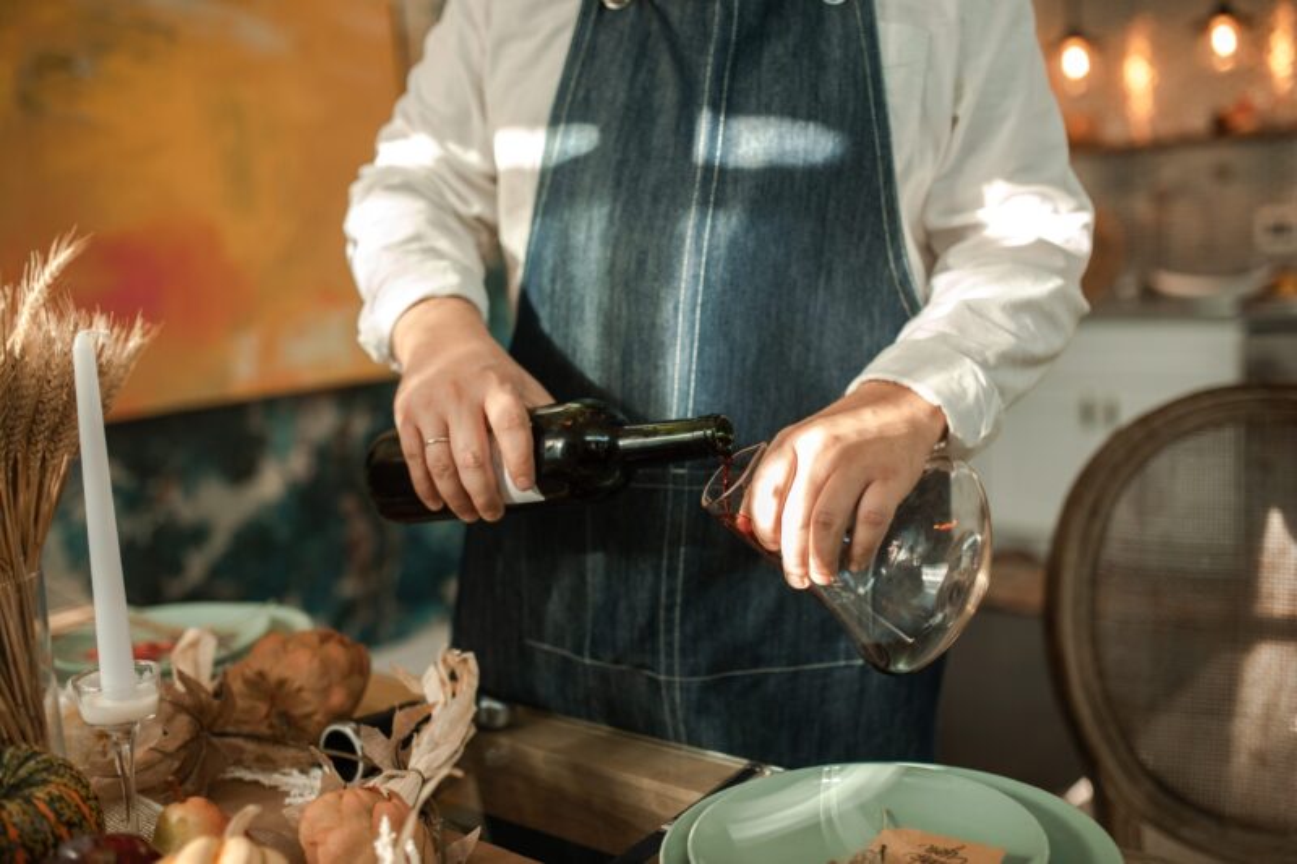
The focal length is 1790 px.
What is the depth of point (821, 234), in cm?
158.5
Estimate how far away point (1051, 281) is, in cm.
148.4
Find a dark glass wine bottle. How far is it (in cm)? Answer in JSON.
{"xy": [560, 457], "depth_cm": 144.8}
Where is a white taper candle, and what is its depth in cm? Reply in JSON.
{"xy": [101, 526], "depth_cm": 112.4}
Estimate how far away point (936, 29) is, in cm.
153.7
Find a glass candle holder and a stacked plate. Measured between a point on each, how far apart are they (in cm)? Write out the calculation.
Glass candle holder: pixel (120, 722), depth ~ 114.3 cm
Stacked plate: pixel (877, 806), depth ~ 114.6 cm
Offset in the image plane ~ 48.7 cm
Depth offset = 114.6 - 114.3 = 0.3 cm
Distance = sqrt(offset in the image plane**2 + depth offset**2) = sqrt(48.7**2 + 0.3**2) = 48.7 cm
